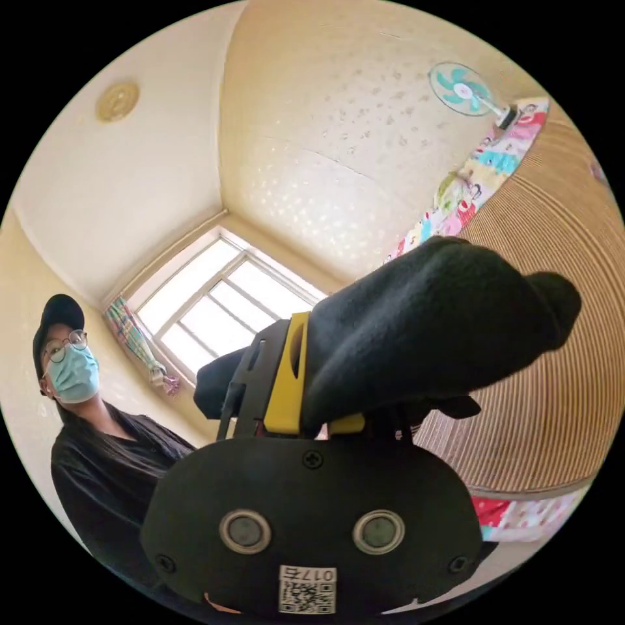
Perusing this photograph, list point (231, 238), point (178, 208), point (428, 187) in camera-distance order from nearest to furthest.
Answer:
1. point (428, 187)
2. point (178, 208)
3. point (231, 238)

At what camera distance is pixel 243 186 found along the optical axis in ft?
7.45

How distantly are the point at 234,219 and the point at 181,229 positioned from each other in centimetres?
100.2

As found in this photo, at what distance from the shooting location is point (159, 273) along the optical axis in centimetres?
228.4

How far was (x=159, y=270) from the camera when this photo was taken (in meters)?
2.22

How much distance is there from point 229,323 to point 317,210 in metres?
2.01

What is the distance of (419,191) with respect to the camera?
4.250ft

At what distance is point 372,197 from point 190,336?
3.00m

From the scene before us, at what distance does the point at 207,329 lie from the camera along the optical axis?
96.33 inches

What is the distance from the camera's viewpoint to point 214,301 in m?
2.60

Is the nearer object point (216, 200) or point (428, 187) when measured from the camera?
point (428, 187)

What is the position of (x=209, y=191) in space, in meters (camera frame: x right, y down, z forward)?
(-1.748, -2.142, 2.318)

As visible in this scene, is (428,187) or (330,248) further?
(330,248)

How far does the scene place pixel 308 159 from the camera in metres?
1.58

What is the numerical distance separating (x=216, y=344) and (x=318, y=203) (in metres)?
2.36

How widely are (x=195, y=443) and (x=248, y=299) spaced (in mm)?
2179

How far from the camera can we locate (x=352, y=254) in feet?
7.76

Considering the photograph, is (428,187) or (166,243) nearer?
(428,187)

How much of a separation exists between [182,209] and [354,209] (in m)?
2.61

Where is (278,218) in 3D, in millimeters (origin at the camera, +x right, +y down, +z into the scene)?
(-535, -1545, 2517)

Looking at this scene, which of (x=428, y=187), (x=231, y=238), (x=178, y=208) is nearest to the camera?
(x=428, y=187)

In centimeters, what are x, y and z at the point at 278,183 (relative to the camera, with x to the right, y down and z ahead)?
(-46.3, -180.6, 200.0)

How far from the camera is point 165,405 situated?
175.9 cm
